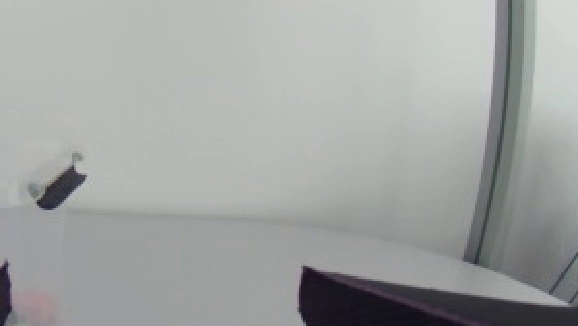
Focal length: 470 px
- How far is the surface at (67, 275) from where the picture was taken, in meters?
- 0.504 meters
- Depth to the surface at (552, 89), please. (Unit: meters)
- 1.006 meters
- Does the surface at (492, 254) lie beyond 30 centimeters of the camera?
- yes
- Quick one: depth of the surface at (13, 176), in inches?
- 15.7 inches
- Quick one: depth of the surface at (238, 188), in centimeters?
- 82.5 centimeters
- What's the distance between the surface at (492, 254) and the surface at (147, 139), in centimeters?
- 60.6 centimeters
